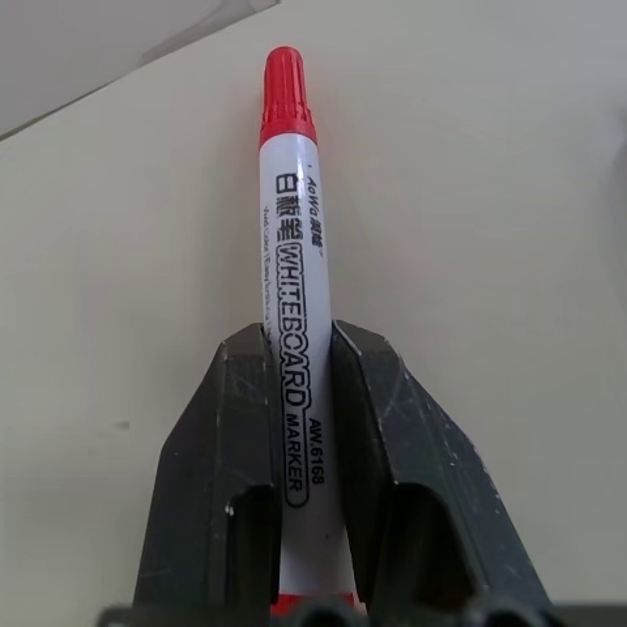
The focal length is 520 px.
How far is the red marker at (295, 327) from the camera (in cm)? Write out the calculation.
Actual span ≈ 1.2 cm
Edge pixels: (263, 330), (331, 325)
Span in the image = √((331 − 263)² + (330 − 325)²) = 68 px
Distance = focal length × actual span / span in the image = 520 × 1.2 / 68 = 9.2 cm
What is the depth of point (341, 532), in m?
0.078
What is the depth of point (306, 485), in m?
0.079
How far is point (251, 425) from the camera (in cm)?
6.7
